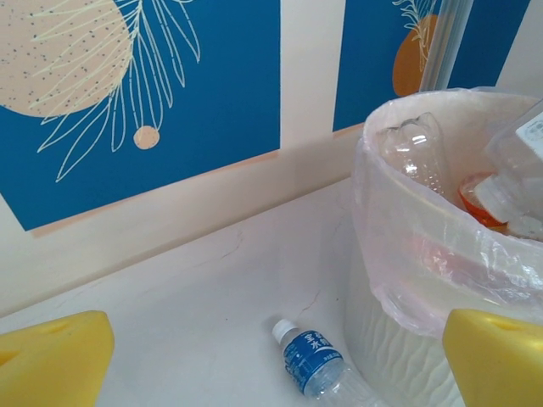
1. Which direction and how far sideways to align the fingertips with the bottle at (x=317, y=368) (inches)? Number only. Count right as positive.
1.9
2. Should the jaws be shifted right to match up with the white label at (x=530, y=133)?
Yes
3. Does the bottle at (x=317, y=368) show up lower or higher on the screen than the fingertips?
Lower
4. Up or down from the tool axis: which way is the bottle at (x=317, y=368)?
down
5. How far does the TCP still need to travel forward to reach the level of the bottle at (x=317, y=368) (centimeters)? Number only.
18.4
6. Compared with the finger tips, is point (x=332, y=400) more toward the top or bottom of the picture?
Bottom
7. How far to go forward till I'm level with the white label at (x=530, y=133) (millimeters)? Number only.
210
